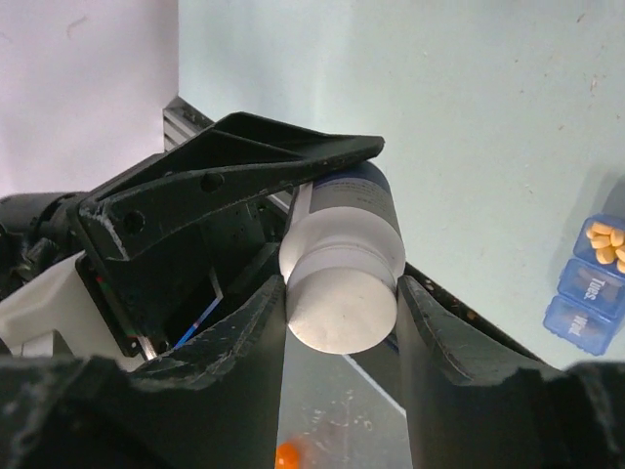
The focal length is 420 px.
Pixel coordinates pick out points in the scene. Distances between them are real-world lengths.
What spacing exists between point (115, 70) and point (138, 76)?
33 millimetres

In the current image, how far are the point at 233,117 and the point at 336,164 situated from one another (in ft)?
0.204

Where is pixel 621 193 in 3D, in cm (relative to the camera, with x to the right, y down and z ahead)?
(18.6, -2.4, 23.7)

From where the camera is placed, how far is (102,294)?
166mm

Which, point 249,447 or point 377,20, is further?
point 377,20

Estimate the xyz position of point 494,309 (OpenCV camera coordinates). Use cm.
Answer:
(14.6, 6.0, 32.5)

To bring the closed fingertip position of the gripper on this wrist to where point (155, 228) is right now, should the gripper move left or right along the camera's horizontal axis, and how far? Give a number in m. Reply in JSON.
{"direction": "left", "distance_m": 0.067}

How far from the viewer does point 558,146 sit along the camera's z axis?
25.9 centimetres

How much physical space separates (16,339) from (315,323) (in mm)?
97

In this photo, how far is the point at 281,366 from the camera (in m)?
0.137

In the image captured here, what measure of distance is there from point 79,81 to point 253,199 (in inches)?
22.59

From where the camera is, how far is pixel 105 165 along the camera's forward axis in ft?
2.313

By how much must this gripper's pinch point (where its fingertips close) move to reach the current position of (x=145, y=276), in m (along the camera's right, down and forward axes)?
(-0.077, -0.001, 0.022)

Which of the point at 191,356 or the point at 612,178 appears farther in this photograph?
the point at 612,178

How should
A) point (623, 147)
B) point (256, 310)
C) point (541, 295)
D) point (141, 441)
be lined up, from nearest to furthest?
1. point (141, 441)
2. point (256, 310)
3. point (623, 147)
4. point (541, 295)

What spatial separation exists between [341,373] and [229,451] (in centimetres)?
44.9

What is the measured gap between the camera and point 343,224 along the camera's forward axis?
0.151 m

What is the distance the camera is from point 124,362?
0.179 metres

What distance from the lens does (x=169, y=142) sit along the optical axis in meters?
0.729

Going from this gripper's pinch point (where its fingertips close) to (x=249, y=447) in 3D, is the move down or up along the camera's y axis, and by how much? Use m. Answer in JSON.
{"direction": "down", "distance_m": 0.029}

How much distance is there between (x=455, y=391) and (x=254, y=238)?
17.7cm

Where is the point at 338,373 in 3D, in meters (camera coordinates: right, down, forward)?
(0.032, 0.170, 0.511)

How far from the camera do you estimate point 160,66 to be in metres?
0.673

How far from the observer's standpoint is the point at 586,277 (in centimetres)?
24.5

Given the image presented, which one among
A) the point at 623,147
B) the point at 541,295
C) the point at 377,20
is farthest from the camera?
the point at 377,20

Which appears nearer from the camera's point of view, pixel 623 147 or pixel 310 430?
pixel 623 147

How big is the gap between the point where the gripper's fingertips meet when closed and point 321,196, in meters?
0.038
